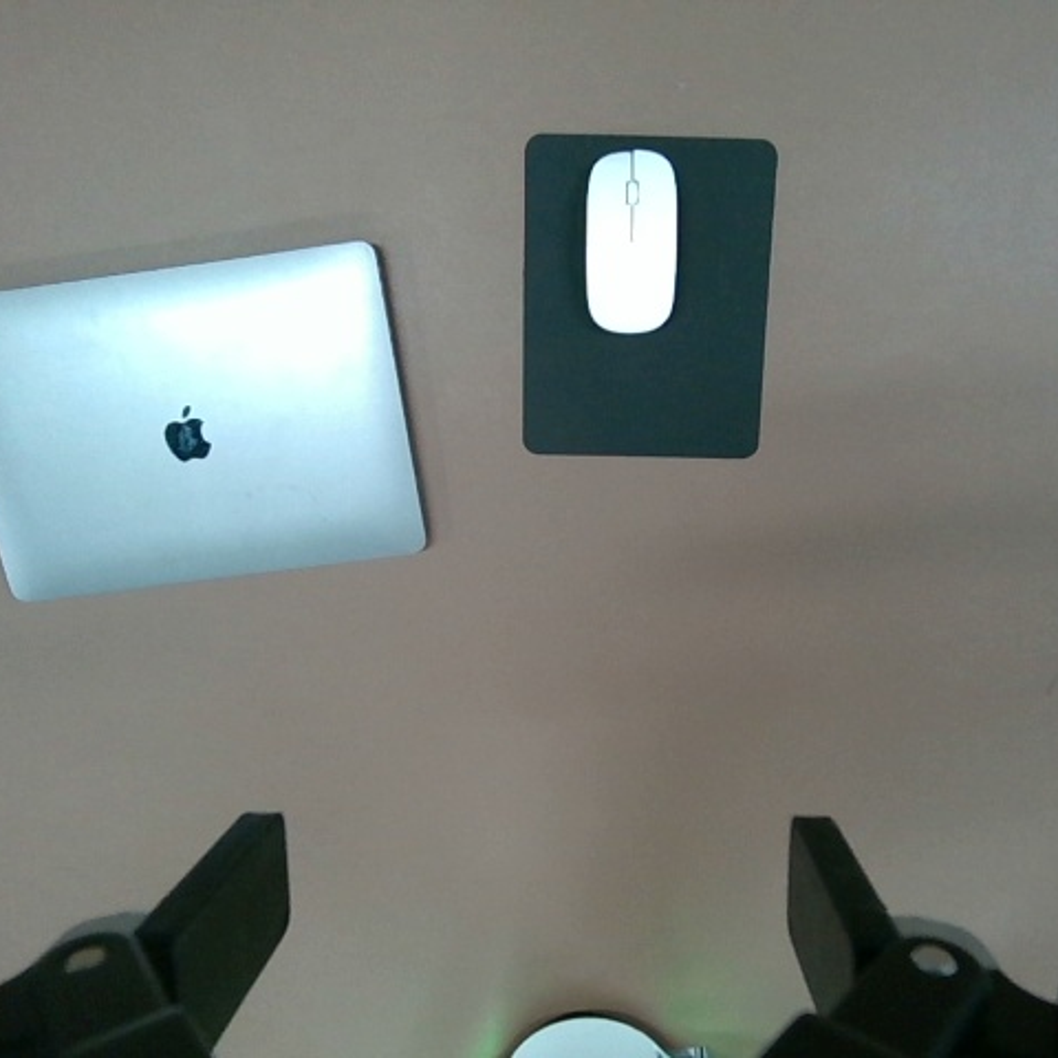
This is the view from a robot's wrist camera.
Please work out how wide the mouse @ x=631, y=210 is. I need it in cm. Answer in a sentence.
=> To fit around the mouse @ x=631, y=210, the fingers should spread 5.7 centimetres.
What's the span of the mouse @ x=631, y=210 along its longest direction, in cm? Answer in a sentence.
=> Lengthwise, the mouse @ x=631, y=210 comes in at around 11.3 centimetres.
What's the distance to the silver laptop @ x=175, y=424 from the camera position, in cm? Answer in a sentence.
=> The z-distance from the camera to the silver laptop @ x=175, y=424 is 58.4 centimetres.
